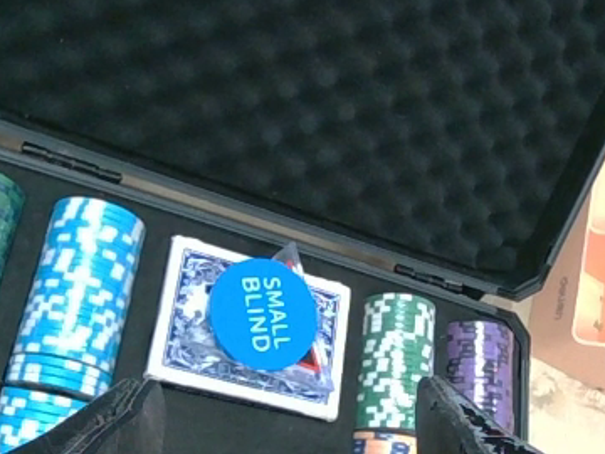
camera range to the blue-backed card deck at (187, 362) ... 12 inches
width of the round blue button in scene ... 2 inches
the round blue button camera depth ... 12 inches
